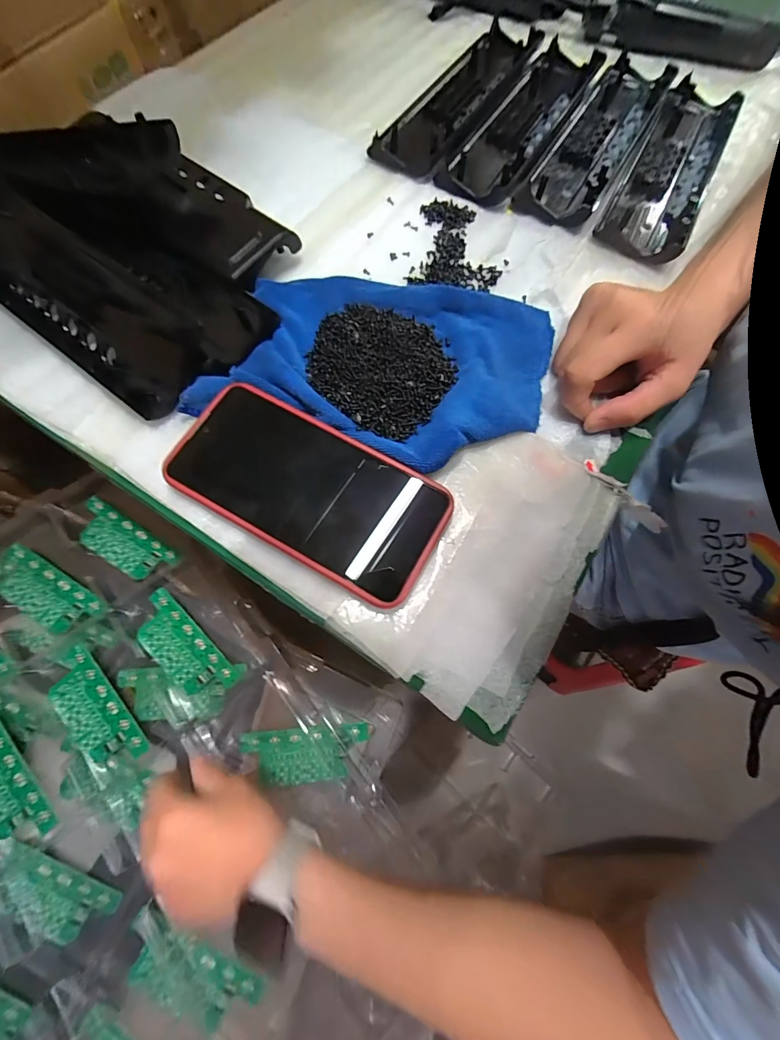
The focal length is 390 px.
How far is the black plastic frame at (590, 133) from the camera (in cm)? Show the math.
Endpoints: (669, 66), (553, 224)
Actual span ≈ 18.2 cm
Span in pixels = √((669 - 553)² + (224 - 66)²) = 196 px
Depth = focal length × actual span / span in pixels = 390 × 18.2 / 196 = 36.2 cm
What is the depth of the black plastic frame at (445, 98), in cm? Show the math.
Endpoints: (390, 169), (533, 27)
Actual span ≈ 19.7 cm
Span in pixels = √((533 - 390)² + (169 - 27)²) = 202 px
Depth = focal length × actual span / span in pixels = 390 × 19.7 / 202 = 38.0 cm
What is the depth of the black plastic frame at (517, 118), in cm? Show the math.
Endpoints: (595, 49), (465, 199)
Actual span ≈ 18.7 cm
Span in pixels = √((595 - 465)² + (199 - 49)²) = 198 px
Depth = focal length × actual span / span in pixels = 390 × 18.7 / 198 = 36.8 cm
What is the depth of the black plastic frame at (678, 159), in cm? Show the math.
Endpoints: (739, 92), (652, 266)
Actual span ≈ 17.1 cm
Span in pixels = √((739 - 652)² + (266 - 92)²) = 195 px
Depth = focal length × actual span / span in pixels = 390 × 17.1 / 195 = 34.2 cm
